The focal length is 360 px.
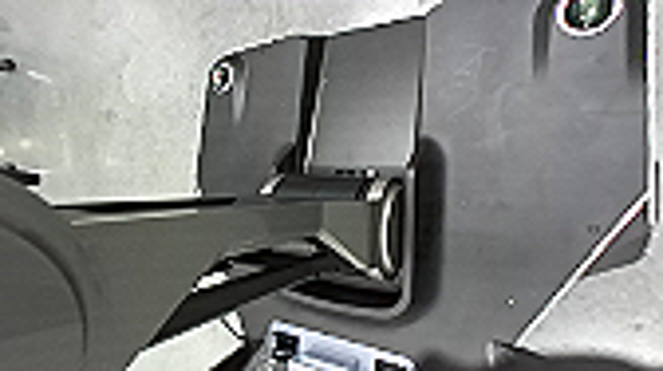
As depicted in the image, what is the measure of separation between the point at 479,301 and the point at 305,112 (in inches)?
14.45

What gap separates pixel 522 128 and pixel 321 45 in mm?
352

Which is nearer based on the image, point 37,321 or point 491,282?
point 37,321

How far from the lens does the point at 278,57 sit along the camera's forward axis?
600mm

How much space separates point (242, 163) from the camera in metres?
0.612

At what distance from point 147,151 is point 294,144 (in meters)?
0.854

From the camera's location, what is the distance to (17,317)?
5.01 inches

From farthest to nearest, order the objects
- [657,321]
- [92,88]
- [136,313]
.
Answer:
[92,88], [657,321], [136,313]

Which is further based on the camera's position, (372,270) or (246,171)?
(246,171)

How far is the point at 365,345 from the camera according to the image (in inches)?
18.34

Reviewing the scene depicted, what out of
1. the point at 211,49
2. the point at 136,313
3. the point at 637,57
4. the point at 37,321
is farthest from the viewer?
the point at 211,49

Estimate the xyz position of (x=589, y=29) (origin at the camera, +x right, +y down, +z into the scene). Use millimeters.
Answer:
(269, -162, 370)

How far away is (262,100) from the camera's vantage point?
605 millimetres

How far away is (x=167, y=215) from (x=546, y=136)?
1.235ft

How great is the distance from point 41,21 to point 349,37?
1.688 m

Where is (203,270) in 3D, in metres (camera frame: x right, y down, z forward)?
(-0.074, 0.049, 0.206)

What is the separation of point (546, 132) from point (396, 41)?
0.864ft

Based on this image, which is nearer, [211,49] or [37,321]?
[37,321]

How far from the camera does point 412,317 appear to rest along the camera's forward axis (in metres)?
0.428

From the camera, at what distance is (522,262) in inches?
14.92

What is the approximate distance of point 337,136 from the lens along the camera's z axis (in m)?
0.559

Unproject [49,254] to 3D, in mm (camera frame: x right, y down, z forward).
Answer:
(-107, 26, 135)

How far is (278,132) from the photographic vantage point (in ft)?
1.900
